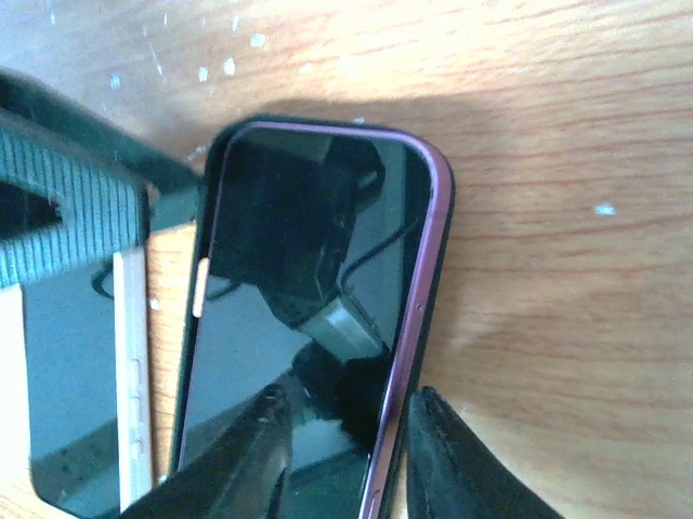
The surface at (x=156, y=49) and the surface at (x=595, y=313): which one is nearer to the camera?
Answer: The surface at (x=595, y=313)
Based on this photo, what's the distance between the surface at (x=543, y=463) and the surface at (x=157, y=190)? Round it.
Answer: 13 centimetres
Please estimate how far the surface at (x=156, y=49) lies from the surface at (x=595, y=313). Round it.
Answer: 17 centimetres
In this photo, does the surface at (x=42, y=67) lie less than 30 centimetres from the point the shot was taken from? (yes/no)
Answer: Yes
